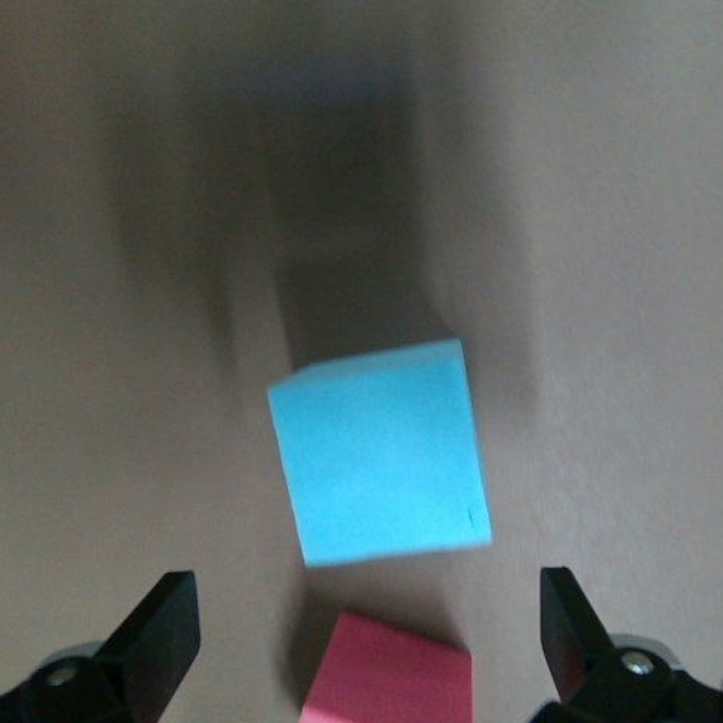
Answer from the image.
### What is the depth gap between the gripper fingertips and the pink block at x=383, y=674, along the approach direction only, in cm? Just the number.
5.0

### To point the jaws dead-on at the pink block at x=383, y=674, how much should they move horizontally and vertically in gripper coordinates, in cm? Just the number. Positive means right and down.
0.2, 6.5

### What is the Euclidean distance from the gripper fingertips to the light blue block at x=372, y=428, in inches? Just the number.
1.7

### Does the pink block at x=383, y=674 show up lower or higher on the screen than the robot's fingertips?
lower

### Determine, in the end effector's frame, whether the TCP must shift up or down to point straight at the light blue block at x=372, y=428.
up

